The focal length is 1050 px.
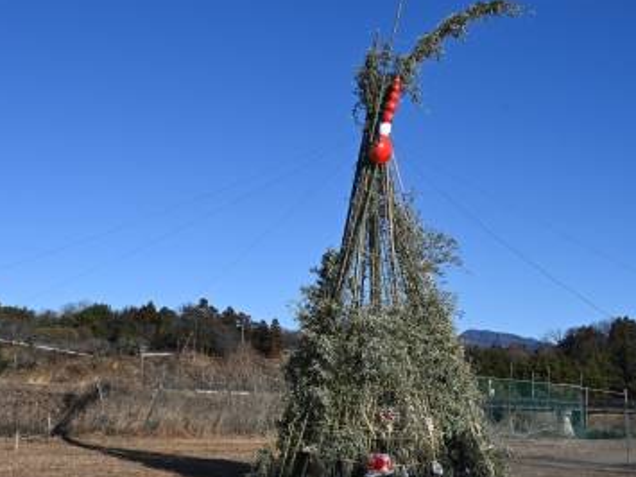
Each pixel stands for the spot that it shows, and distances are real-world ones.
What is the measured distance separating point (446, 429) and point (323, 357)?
6.26ft

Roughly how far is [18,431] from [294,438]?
16116 millimetres

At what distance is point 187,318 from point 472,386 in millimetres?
59516

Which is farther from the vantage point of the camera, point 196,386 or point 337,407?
point 196,386

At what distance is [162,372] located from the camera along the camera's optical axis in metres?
35.9

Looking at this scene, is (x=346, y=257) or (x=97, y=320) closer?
(x=346, y=257)

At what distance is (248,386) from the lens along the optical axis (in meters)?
34.6

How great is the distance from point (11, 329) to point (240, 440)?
4578 cm

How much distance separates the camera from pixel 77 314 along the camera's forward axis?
260ft

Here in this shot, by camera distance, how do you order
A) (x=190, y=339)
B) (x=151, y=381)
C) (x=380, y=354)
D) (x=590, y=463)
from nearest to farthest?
1. (x=380, y=354)
2. (x=590, y=463)
3. (x=151, y=381)
4. (x=190, y=339)

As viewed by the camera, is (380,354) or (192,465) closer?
(380,354)

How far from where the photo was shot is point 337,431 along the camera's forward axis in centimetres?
1350

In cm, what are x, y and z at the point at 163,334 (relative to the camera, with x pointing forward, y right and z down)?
(6921, -1003, 626)

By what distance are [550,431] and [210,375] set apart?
623 inches

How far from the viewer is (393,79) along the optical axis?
49.4 feet

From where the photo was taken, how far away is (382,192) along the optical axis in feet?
49.1

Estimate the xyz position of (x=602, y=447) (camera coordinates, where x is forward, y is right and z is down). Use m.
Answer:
(35.32, 9.66, 7.08)

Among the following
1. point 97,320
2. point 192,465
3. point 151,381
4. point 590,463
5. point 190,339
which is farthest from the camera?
point 97,320

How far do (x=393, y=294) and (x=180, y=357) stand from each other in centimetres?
2829

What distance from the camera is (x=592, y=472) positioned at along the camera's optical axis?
21530 millimetres

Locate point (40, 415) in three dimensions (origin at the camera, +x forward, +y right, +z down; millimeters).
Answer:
(29169, -7577, 4825)

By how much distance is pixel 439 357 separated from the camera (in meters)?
14.2

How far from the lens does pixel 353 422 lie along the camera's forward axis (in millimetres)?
13554
